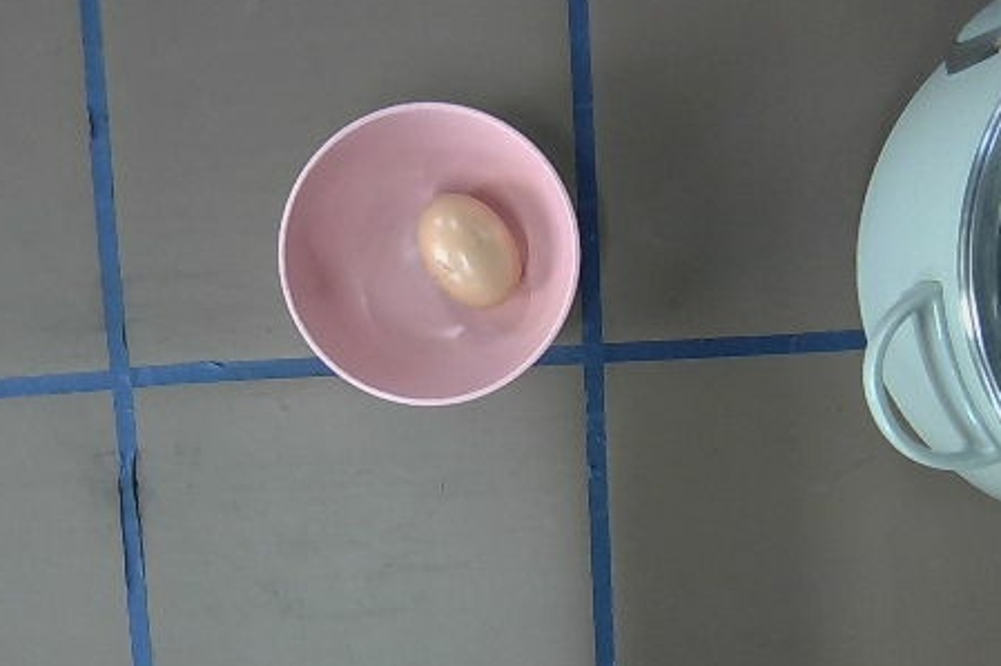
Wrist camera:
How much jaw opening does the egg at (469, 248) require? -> 0.058 meters.
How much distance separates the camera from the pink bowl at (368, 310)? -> 0.506 meters.
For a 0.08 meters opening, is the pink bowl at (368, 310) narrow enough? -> No.
